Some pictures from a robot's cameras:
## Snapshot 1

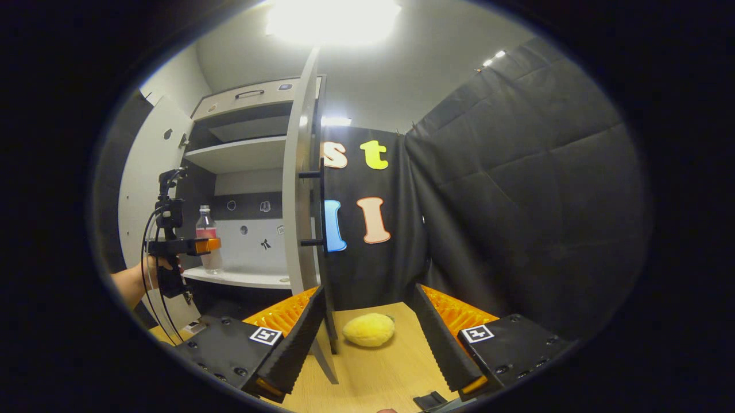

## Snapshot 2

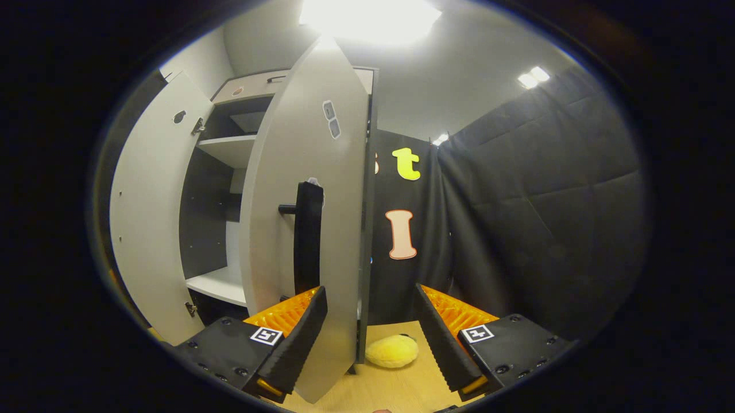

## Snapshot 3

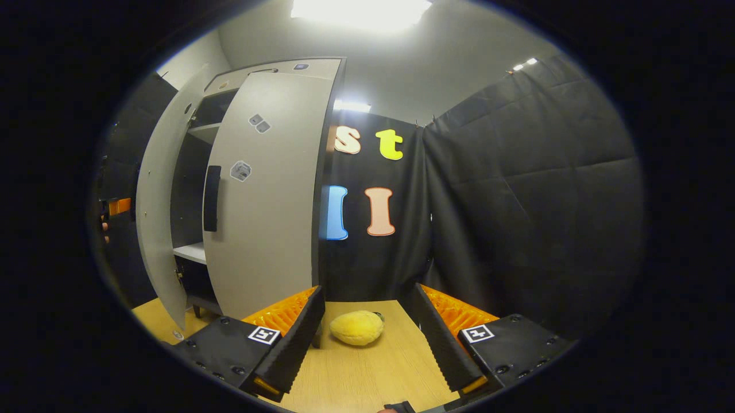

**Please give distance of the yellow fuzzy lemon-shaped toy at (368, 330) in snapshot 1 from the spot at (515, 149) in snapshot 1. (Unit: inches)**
About 35.6 inches.

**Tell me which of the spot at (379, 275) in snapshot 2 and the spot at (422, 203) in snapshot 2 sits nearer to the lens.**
The spot at (379, 275) in snapshot 2 is nearer.

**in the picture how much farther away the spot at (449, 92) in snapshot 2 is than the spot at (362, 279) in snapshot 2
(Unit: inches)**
34.4 inches farther.

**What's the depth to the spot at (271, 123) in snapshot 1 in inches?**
The spot at (271, 123) in snapshot 1 sits about 23.5 inches away.

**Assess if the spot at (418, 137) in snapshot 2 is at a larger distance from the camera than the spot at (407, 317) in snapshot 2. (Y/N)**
Y.

